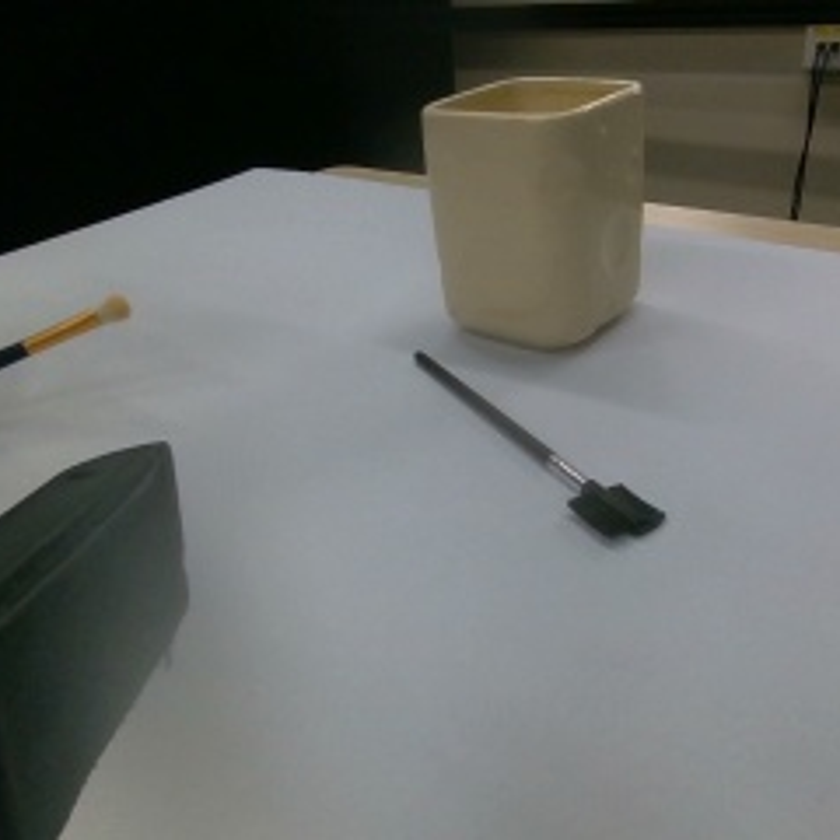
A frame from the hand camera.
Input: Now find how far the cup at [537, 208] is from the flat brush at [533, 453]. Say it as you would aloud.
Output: eleven centimetres
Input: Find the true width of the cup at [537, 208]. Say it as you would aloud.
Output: ten centimetres
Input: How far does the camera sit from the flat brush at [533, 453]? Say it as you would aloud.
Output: thirty centimetres
